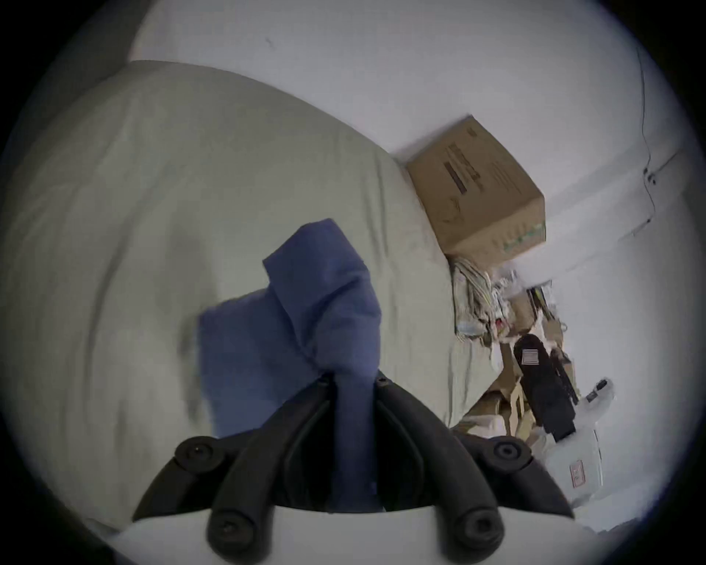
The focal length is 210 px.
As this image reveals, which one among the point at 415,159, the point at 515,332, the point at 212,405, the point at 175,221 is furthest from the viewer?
the point at 515,332

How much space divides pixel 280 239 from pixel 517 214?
0.813m

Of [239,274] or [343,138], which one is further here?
[343,138]

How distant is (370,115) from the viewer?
0.756 meters

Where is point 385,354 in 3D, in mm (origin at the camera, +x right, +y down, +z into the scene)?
(63, 141, 398)

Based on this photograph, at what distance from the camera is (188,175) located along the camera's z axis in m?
0.254

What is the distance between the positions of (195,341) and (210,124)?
476mm

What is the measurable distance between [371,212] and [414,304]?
288 mm

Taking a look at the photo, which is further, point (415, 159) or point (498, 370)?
point (415, 159)

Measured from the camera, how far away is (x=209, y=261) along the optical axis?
0.245 m

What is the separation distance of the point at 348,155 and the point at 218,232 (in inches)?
22.92

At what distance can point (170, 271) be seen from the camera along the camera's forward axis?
0.663ft

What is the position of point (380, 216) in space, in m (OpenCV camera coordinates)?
(0.082, -0.206, 0.615)

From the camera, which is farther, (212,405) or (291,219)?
(291,219)

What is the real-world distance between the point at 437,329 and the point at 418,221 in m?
0.479

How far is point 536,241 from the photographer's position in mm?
812

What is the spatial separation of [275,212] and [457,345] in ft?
2.134

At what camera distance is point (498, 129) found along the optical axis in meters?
0.785

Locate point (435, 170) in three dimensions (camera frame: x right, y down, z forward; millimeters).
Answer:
(404, -555, 884)

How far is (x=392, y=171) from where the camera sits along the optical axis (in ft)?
3.018

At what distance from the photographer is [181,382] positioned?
0.169 meters

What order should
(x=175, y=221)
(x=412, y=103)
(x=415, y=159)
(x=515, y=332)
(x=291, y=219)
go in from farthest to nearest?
(x=515, y=332)
(x=415, y=159)
(x=412, y=103)
(x=291, y=219)
(x=175, y=221)

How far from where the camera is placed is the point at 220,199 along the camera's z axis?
0.286 metres
